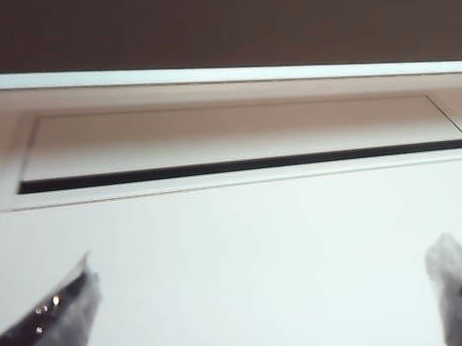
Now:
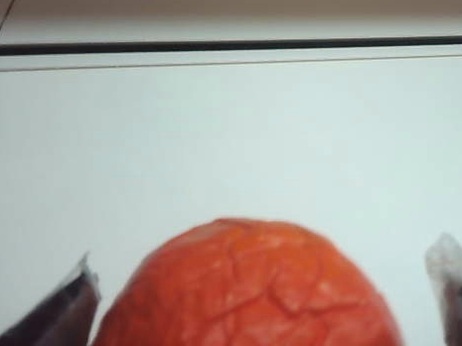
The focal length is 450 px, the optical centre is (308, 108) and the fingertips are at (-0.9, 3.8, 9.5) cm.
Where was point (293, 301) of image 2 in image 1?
out of view
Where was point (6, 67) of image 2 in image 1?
[33, 204]
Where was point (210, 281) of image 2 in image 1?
out of view
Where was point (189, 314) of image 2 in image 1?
out of view
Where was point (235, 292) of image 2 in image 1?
out of view
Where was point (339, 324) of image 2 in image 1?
out of view
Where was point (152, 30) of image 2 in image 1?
[157, 155]
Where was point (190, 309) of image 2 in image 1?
out of view
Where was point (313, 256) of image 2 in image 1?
out of view
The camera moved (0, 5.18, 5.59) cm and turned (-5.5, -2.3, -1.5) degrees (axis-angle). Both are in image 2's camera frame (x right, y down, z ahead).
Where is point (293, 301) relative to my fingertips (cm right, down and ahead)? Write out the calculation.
Same point in image 1: out of view, so can't triangulate
Depth by eye ≈ 8.9 cm
Right of the camera = (x − centre x) × depth ÷ focal length = (293 − 308) × 8.9 ÷ 450 = -0.3 cm
Down from the camera = (y − centre y) × depth ÷ focal length = (301 − 108) × 8.9 ÷ 450 = 3.8 cm
Offset = (right, down, depth) − fingertips = (-0.3, 3.8, 8.9) − (-0.9, 3.8, 9.5) = (0.6, 0.0, -0.6) cm
If I closed now, would that point be between the fingertips? yes
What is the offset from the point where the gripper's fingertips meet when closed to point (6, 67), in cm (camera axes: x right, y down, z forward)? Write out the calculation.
Same point in image 1: (33, 204)
Lens distortion: small
With the camera's turn undone = (33, 204) rotated by (5.5, 2.3, 1.5) degrees = (59, 151)
Shift in y = 151 − 67 = 84 px
Pixels from centre = 151 − 108 = 43 px
Depth = (focal length × move down − pixels from centre × move ahead) ÷ shift = (450 × 5.18 − 43 × 5.59) ÷ 84 = (2331 − 240.37) ÷ 84 = 2090.63 ÷ 84 = 24.9 cm
Right of the camera = (x − centre x) × depth ÷ focal length = (6 − 308) × 24.9 ÷ 450 = -16.7 cm
Down from the camera = (y − centre y) × depth ÷ focal length = (67 − 108) × 24.9 ÷ 450 = -2.3 cm
Offset = (right, down, depth) − fingertips = (-16.7, -2.3, 24.9) − (-0.9, 3.8, 9.5) = (-15.8, -6.1, 15.4) cm
If I closed now, would that point be between the fingertips? no
